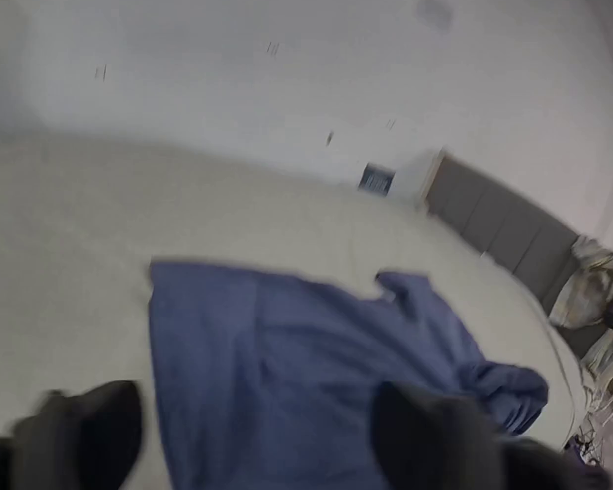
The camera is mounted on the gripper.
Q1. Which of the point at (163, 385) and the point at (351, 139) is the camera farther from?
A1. the point at (351, 139)

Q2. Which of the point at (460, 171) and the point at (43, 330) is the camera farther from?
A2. the point at (460, 171)

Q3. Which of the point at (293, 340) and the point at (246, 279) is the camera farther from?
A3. the point at (246, 279)

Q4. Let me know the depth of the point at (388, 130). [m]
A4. 1.237 m

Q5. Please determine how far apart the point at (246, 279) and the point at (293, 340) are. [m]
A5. 0.115 m

